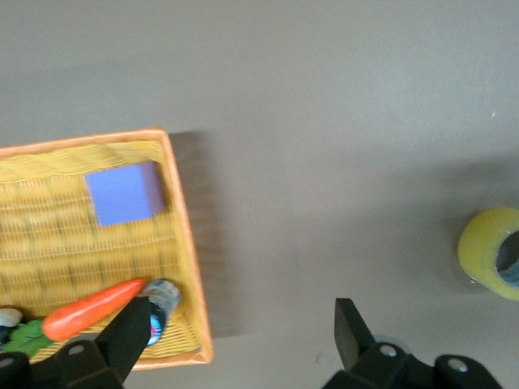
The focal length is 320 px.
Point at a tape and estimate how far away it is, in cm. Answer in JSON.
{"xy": [489, 241], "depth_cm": 37.5}
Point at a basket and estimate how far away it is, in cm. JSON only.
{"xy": [58, 258], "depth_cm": 42.1}
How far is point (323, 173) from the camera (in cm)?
41.2
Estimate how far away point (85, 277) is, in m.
0.426
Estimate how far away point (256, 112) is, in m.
0.399
